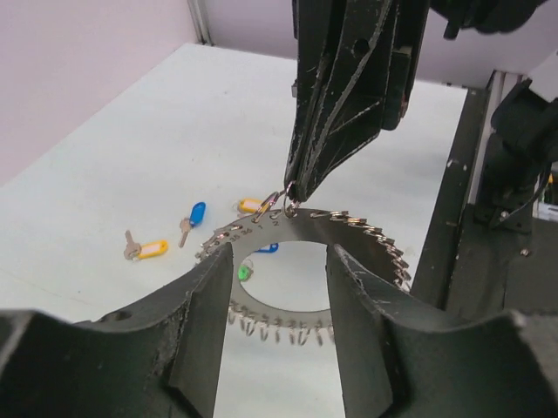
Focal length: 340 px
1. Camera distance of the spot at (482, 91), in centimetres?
68.8
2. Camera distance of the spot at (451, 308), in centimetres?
40.5
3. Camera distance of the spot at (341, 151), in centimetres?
20.9
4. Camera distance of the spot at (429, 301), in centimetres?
41.8
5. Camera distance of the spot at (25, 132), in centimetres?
60.6
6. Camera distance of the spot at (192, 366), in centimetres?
8.3
